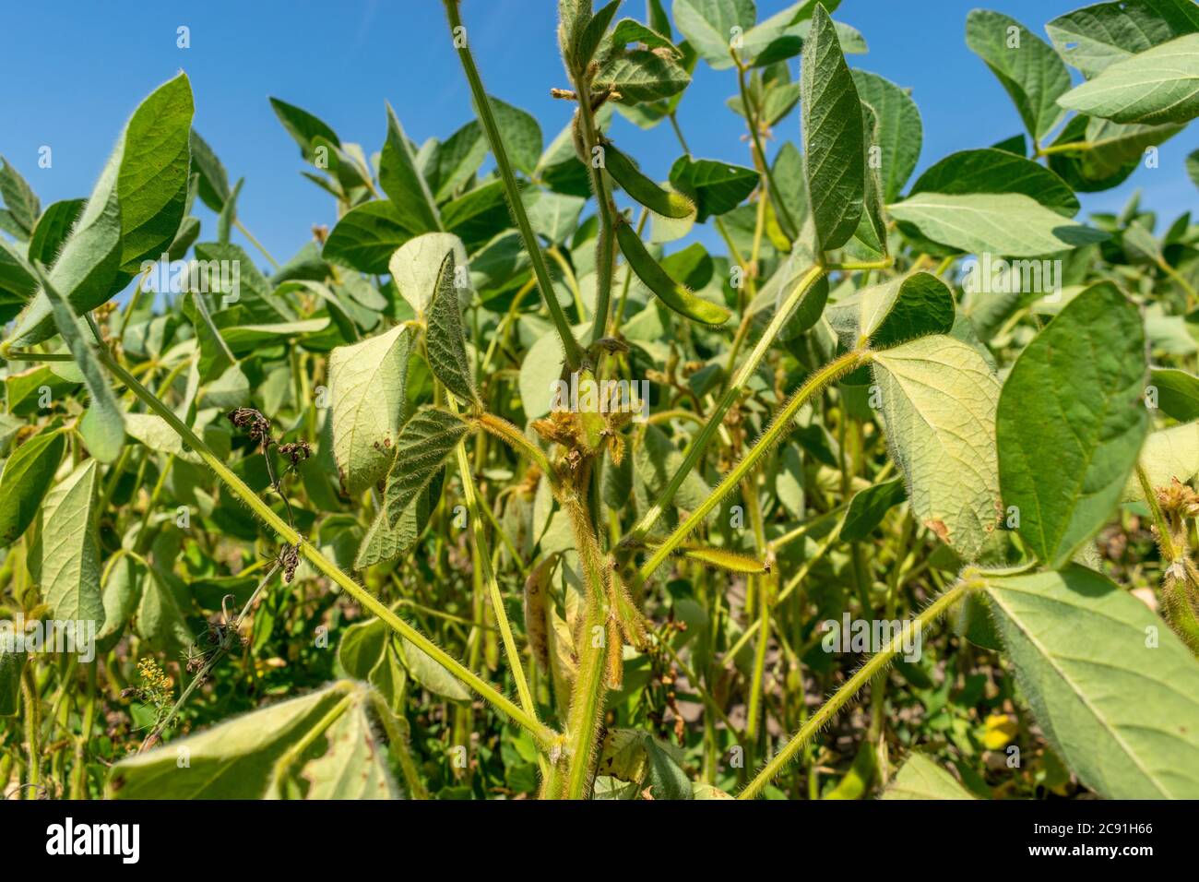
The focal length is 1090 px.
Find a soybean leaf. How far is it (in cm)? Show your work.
Position in the image: (1074, 422)
Endpoints: (1043, 561), (1106, 282)
Apparent span = √((1106 − 1043)² + (561 − 282)²) = 286 px
Real span ≈ 8.0 cm
Distance = focal length × real span ÷ apparent span = 1090 × 8.0 ÷ 286 = 30.5 cm
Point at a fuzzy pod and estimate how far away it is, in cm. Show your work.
Position in the image: (666, 282)
Endpoints: (616, 236), (718, 327)
Apparent span = √((718 − 616)² + (327 − 236)²) = 137 px
Real span ≈ 4.7 cm
Distance = focal length × real span ÷ apparent span = 1090 × 4.7 ÷ 137 = 37.4 cm
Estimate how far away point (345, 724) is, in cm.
31.2
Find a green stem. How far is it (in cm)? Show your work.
Position in the image: (325, 563)
Endpoints: (99, 354), (548, 743)
Apparent span = √((548 − 99)² + (743 − 354)²) = 594 px
Real span ≈ 19.8 cm
Distance = focal length × real span ÷ apparent span = 1090 × 19.8 ÷ 594 = 36.3 cm
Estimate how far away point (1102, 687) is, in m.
0.294
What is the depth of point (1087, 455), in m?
0.304
